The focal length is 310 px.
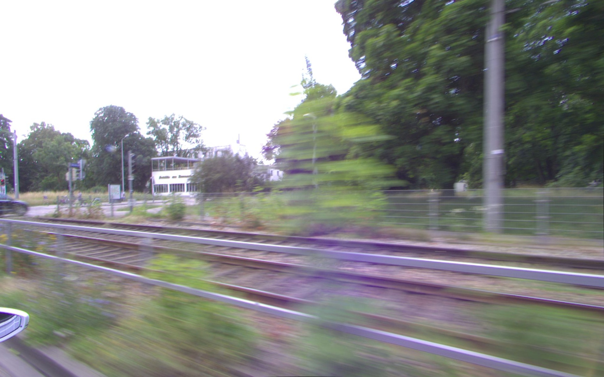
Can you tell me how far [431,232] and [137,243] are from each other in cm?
969

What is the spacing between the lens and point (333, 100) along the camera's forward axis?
6.49 feet

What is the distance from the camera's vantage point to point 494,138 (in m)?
10.0

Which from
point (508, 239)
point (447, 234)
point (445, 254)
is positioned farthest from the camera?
point (447, 234)

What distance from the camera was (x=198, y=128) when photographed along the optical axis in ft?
246

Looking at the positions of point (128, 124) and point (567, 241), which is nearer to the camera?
point (567, 241)

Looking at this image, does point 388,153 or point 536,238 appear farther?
point 388,153

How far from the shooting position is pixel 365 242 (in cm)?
910

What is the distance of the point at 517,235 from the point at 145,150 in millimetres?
63910

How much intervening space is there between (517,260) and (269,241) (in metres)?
6.39

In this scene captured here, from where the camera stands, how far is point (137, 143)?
59.9m

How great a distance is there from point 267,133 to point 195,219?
583 inches

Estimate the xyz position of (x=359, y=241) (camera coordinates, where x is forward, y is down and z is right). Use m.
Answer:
(9.02, 1.34, 1.67)

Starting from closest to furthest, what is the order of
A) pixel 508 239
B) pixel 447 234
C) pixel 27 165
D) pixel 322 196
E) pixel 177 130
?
1. pixel 322 196
2. pixel 508 239
3. pixel 447 234
4. pixel 177 130
5. pixel 27 165

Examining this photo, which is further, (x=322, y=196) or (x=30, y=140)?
(x=30, y=140)

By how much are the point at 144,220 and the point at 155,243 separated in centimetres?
775

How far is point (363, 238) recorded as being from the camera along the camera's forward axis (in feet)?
30.9

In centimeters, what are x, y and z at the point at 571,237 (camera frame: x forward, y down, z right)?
(749, 102, 652)

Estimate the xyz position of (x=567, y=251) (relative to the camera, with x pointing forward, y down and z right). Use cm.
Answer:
(716, 129, 615)

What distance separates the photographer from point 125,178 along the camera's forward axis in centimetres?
5907

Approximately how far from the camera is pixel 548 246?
7818mm

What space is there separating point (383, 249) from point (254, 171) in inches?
699

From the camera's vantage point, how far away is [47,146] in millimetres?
67687
